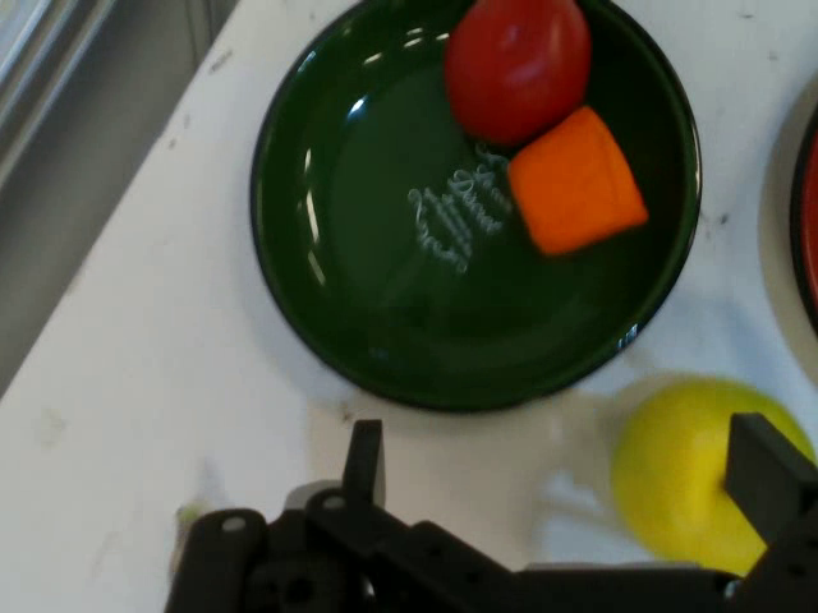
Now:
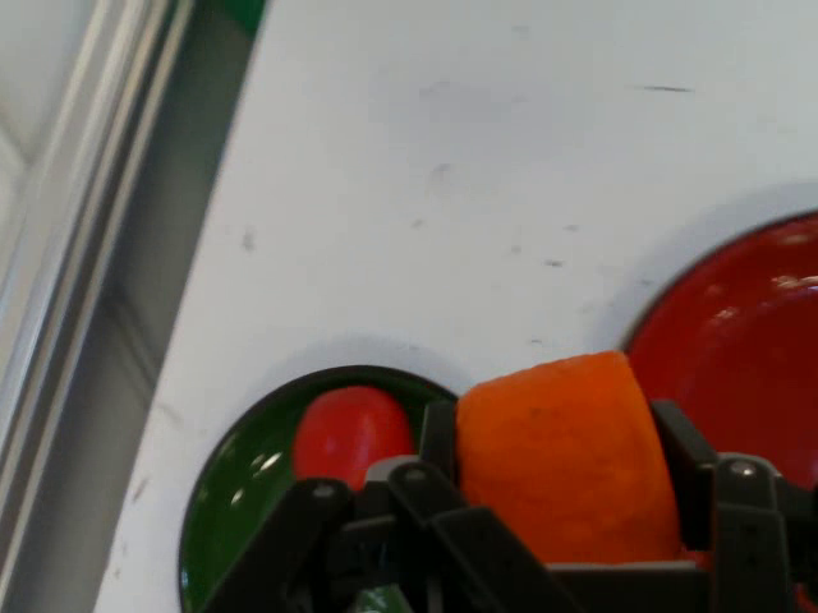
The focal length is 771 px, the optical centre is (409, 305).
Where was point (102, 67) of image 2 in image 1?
out of view
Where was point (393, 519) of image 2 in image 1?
on the gripper
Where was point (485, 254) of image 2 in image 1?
out of view
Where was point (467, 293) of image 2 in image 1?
out of view
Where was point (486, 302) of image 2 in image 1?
out of view
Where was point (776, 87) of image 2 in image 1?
out of view
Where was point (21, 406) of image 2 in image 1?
out of view
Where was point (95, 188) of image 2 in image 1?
out of view
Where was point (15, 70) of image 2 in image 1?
out of view
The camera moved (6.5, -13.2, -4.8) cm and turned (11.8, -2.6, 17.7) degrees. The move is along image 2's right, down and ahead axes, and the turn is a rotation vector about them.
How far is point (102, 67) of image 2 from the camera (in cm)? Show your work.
In image 1: out of view, so can't triangulate
Estimated depth ≈ 59.8 cm
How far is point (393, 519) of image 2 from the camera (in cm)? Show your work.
In image 1: it moves with the camera, so can't triangulate
Estimated depth ≈ 13.0 cm
